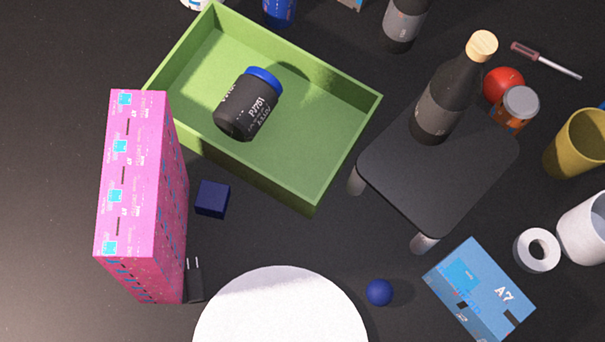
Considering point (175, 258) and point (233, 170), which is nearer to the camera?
point (175, 258)

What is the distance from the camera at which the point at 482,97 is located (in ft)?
3.580

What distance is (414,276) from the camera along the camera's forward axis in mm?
986

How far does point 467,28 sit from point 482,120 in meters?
0.245

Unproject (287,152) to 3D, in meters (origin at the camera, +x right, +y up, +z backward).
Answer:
(-0.022, 0.028, -1.030)

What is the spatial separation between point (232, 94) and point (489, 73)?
0.405 m

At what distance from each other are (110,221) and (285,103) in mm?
458

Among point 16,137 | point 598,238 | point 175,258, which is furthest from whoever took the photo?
point 16,137

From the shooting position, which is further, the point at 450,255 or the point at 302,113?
the point at 302,113

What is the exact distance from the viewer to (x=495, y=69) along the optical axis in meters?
1.057

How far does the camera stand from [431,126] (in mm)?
879

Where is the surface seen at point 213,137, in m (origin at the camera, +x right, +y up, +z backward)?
(-0.135, 0.052, -1.029)

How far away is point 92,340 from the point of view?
3.020 ft

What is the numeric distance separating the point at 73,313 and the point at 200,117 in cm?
33.7

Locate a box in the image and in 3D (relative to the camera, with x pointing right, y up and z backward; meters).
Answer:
[479, 293], at (0.237, -0.164, -0.906)

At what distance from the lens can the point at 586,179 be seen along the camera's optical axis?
3.472 ft

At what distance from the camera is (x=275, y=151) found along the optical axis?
40.52 inches

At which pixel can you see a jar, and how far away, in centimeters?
(247, 104), 97.5 centimeters

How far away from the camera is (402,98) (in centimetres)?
107.9
